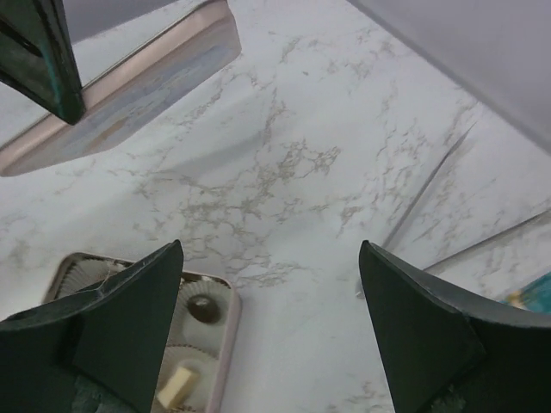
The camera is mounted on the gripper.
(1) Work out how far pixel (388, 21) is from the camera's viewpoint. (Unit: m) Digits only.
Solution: 0.565
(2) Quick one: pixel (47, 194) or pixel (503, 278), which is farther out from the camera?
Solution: pixel (47, 194)
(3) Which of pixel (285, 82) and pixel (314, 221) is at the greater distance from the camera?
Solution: pixel (285, 82)
